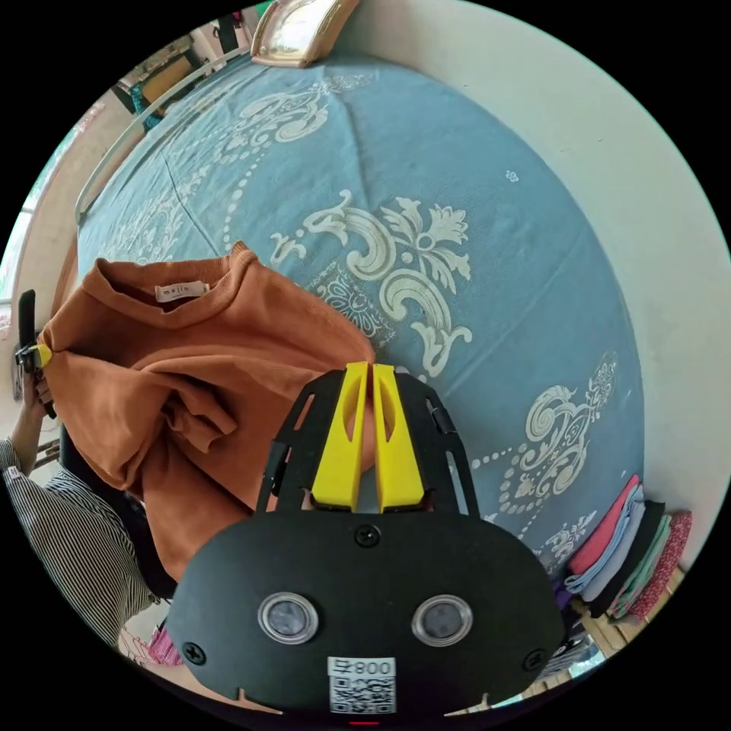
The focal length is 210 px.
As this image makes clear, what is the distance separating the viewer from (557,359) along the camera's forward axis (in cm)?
27.7

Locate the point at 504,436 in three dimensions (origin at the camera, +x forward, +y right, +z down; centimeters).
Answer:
(29.6, 22.3, 10.6)

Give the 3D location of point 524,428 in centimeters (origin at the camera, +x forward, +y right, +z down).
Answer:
(29.4, 26.3, 9.5)

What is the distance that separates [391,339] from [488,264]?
0.185 meters

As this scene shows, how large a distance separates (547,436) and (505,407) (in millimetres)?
131

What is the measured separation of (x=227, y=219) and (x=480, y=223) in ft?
1.323

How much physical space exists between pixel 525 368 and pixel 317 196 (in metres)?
0.410

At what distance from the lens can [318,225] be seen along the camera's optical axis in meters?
0.258

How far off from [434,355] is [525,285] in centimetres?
19.2

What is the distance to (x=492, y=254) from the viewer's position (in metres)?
0.258

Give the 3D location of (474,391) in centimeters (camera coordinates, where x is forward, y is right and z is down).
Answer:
(28.8, 15.5, 3.0)

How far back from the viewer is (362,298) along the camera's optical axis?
0.897ft

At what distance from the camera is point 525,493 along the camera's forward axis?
311 millimetres

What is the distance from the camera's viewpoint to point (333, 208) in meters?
0.253

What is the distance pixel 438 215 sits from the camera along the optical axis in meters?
0.252

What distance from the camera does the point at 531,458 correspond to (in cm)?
30.1

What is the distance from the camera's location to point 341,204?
9.92 inches

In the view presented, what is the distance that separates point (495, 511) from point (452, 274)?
1.396 feet
